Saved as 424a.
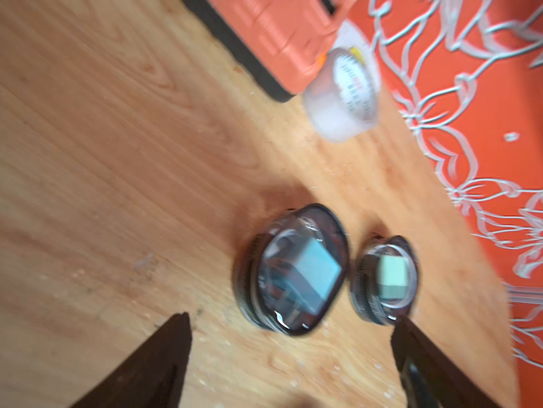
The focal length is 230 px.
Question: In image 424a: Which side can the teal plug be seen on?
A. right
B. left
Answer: A

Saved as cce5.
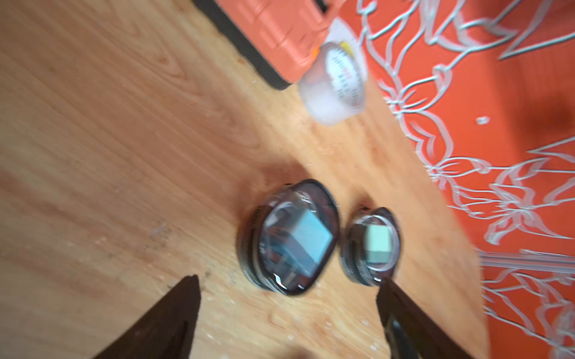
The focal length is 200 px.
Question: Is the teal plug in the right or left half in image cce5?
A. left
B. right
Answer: B

